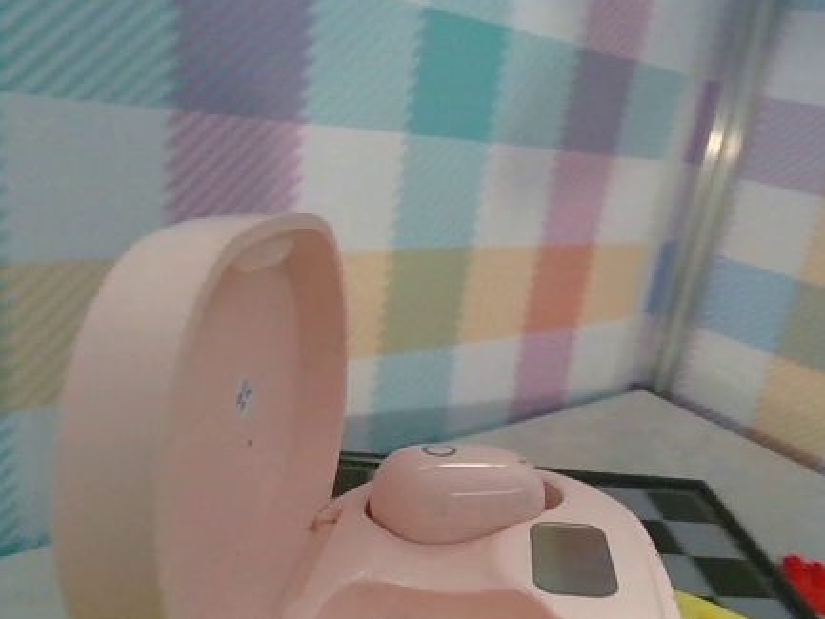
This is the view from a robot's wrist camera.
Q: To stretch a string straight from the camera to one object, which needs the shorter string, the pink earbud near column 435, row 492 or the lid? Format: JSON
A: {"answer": "the lid"}
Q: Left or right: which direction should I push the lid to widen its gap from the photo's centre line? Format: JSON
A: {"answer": "left"}
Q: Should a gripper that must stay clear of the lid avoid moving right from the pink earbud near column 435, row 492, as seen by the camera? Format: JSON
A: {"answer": "no"}
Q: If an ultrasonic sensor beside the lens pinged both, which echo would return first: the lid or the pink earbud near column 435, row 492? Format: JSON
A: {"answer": "the lid"}
